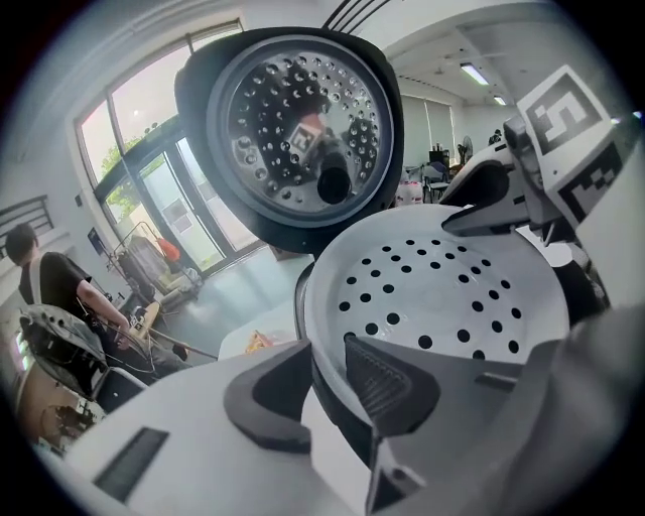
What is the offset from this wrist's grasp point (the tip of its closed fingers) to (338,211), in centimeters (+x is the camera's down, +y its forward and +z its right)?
(-11.7, 7.7, 0.7)

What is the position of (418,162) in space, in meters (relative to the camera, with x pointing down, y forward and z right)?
(-2.523, 3.122, 2.365)

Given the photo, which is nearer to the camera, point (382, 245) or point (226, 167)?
point (226, 167)

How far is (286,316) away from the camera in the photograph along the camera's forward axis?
39.9cm

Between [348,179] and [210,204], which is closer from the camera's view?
[348,179]

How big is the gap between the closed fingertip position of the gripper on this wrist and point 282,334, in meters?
0.300

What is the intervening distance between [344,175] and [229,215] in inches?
111.40

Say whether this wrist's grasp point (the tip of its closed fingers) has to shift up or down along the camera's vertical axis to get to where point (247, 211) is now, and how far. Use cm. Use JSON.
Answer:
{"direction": "up", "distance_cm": 10.3}

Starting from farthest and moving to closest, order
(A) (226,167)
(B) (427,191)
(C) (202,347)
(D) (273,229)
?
1. (B) (427,191)
2. (C) (202,347)
3. (D) (273,229)
4. (A) (226,167)

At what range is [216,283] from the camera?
88.98 inches

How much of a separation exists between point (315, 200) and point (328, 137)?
7.5 centimetres

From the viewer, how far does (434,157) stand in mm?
2887

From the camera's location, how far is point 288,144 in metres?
0.132

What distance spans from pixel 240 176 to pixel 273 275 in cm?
195.0

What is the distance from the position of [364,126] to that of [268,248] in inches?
104.92

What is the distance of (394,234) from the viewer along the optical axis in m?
0.190

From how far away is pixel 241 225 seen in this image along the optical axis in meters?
2.493

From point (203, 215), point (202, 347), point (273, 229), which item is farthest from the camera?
point (203, 215)

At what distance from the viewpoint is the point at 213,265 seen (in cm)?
249.8

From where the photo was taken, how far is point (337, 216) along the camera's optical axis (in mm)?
187

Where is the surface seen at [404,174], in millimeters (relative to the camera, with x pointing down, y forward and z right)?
(-1706, 2558, 1545)

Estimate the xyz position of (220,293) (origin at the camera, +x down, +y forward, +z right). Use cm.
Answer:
(49.0, 200.2, -159.6)

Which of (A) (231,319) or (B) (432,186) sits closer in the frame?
(A) (231,319)

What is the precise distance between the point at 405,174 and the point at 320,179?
324.0 centimetres

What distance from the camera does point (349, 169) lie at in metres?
0.174

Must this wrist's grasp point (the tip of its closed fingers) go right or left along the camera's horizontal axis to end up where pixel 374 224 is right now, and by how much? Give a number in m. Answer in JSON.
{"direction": "right", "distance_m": 0.053}

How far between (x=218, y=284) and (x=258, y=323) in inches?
94.99
